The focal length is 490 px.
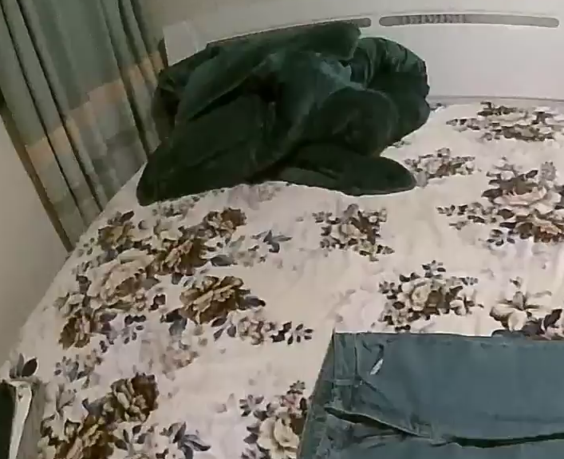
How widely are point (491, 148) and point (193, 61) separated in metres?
1.333

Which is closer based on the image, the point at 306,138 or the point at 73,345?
the point at 73,345

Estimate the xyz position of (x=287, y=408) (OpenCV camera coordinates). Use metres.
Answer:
(0.004, 0.320, 0.846)

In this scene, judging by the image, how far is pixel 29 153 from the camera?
160.5 centimetres

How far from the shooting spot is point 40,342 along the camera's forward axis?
1193 millimetres

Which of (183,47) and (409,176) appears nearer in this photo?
(409,176)

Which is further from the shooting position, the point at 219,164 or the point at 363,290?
the point at 219,164

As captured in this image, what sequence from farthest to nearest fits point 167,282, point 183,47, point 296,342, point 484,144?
point 183,47
point 484,144
point 167,282
point 296,342

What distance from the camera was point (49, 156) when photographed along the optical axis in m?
1.661

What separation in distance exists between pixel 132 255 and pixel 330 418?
82.7cm

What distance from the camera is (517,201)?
122.0 cm

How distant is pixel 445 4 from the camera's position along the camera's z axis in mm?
1819

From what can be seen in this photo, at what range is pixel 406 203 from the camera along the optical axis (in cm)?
130.3

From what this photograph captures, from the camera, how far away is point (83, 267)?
1.419 meters

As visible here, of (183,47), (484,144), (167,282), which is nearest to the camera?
(167,282)

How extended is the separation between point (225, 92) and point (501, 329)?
3.977ft

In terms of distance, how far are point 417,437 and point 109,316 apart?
2.707ft

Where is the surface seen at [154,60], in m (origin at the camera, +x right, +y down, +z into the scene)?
(-0.639, -0.835, 2.232)

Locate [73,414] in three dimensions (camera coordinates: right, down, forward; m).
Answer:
(-0.478, 0.366, 0.961)

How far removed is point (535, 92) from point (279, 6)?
1.160 meters

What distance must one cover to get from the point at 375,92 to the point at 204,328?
880 millimetres

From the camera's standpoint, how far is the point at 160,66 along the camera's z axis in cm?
228.7

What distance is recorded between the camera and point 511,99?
1921mm
